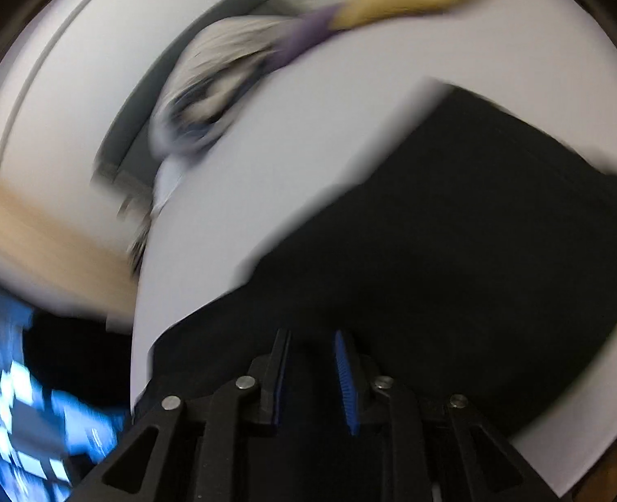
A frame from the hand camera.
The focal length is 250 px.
> How much distance separates the camera from the surface at (123, 338)?
A) 72 in
B) 47 in
B
> Estimate the distance from the camera to the surface at (129, 119).
A) 107 in
B) 56 in
B
> What's the depth of the surface at (116, 213) in this frame?
A) 75 in
B) 41 in
A
